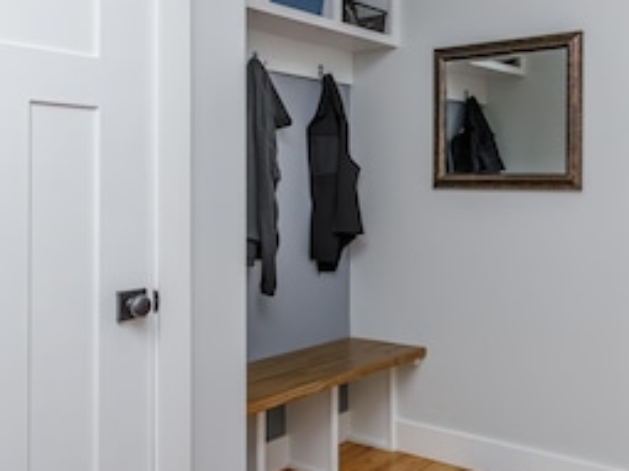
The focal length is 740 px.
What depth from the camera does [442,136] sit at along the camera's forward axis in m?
3.07

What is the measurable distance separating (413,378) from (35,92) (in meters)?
2.09

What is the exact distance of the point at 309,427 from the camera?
3155mm

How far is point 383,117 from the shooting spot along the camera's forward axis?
330 cm

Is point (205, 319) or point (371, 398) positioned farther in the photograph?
point (371, 398)

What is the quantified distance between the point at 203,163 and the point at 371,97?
1.45m

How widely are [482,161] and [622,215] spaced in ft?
2.13

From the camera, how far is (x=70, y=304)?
184 cm

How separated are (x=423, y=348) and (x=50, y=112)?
1947mm

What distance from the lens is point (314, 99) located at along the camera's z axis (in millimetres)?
3218

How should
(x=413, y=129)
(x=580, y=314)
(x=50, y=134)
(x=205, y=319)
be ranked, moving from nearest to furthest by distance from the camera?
1. (x=50, y=134)
2. (x=205, y=319)
3. (x=580, y=314)
4. (x=413, y=129)

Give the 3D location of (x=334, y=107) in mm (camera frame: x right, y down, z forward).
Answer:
(97, -542, 3137)

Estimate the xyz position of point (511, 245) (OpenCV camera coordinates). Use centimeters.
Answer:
(80, 4, 291)

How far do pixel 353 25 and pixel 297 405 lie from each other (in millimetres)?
1576

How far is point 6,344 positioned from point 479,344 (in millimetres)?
1864

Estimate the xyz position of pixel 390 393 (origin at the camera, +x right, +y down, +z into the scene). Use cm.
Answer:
(36, 70, 335)

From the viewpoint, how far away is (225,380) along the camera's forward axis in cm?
216

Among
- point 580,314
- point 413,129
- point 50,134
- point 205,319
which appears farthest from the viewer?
point 413,129

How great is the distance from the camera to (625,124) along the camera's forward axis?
8.24 ft

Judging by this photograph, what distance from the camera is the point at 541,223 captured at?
2.80 m

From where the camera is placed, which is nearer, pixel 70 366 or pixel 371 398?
pixel 70 366

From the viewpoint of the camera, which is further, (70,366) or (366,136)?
(366,136)

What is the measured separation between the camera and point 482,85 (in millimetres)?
2941
